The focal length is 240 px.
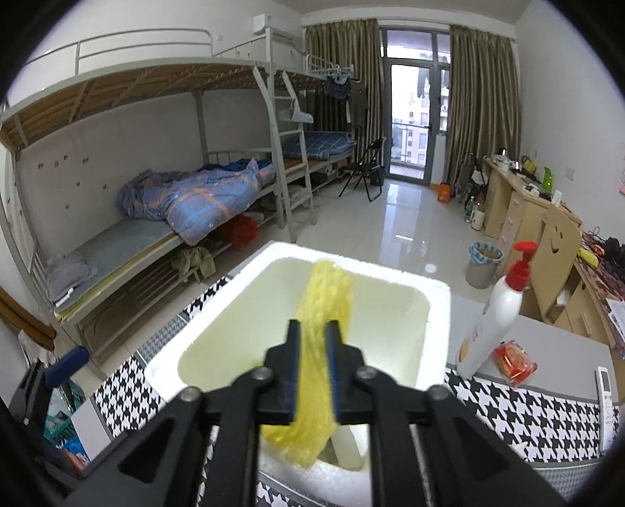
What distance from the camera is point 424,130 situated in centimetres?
291.1

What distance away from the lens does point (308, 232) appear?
2.145m

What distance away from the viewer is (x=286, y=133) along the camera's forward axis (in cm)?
163.6

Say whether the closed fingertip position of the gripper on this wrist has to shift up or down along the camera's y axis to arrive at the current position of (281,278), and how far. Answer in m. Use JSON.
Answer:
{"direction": "up", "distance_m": 0.025}

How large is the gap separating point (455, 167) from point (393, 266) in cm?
224.6

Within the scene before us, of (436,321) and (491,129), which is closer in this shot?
(436,321)

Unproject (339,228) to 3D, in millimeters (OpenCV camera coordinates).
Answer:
(246, -347, 2193)

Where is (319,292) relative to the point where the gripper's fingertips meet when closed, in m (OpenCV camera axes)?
(0.003, -0.022, 0.005)

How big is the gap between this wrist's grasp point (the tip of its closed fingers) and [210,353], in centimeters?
8.6

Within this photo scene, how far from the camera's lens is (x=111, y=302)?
1.258 m

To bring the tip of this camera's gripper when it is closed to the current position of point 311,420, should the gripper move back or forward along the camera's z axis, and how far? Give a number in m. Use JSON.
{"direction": "back", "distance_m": 0.027}

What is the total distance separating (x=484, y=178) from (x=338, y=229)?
75.29 inches

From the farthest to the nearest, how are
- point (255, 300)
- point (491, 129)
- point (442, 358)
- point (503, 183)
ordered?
point (491, 129)
point (503, 183)
point (255, 300)
point (442, 358)

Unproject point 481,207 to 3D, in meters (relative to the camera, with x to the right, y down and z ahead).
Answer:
(1.826, -0.639, 2.067)

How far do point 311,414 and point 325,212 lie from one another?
2468 millimetres

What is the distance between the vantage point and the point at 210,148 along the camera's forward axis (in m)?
2.220

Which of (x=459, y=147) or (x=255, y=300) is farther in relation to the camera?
(x=459, y=147)

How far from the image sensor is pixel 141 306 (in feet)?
4.170

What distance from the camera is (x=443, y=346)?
13.3 centimetres

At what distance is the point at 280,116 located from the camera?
1.723 m

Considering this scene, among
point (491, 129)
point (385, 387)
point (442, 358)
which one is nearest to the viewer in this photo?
point (385, 387)

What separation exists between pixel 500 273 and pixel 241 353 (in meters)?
1.925

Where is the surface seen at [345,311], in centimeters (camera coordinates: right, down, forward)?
(1.8, 2.5, 13.1)

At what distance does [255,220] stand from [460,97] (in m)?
3.155

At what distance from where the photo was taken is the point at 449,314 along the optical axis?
6.07 inches

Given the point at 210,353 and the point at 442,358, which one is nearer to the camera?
the point at 442,358

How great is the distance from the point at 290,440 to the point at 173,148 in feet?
8.251
